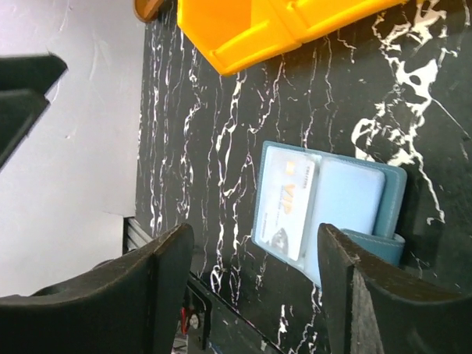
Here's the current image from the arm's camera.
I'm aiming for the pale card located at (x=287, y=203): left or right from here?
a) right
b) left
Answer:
a
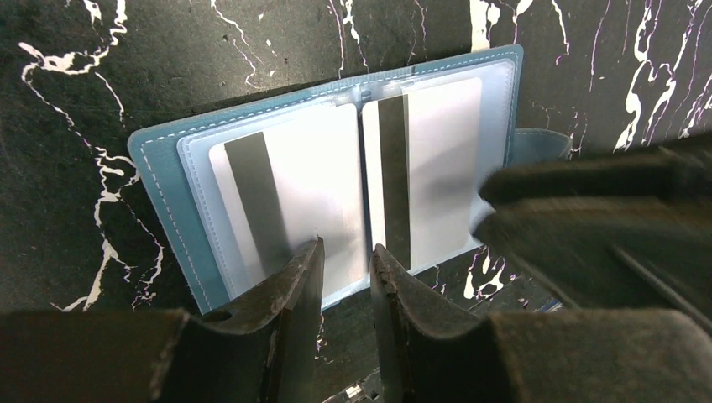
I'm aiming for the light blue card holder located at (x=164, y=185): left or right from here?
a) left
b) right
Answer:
a
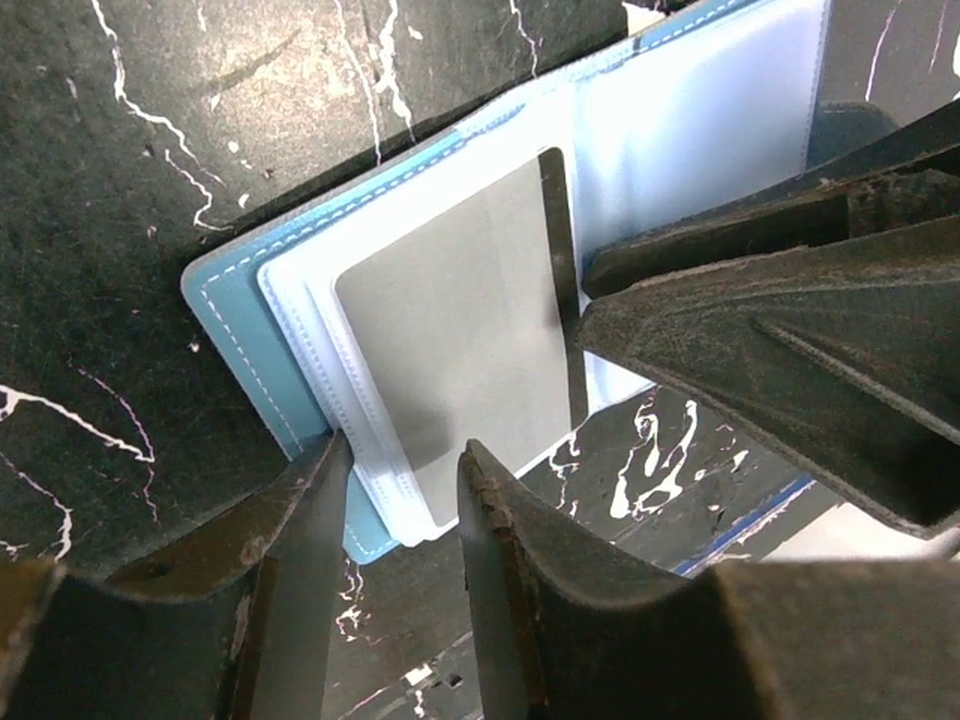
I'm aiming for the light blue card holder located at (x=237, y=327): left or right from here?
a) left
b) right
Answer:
a
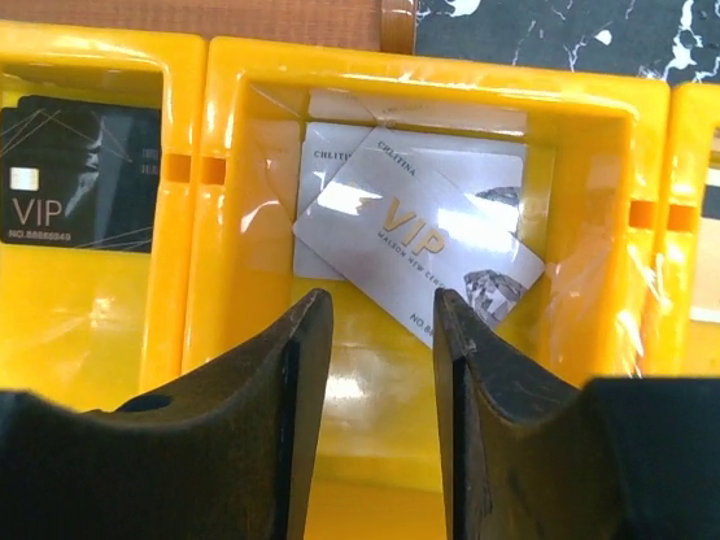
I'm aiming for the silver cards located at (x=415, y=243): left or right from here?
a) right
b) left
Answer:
a
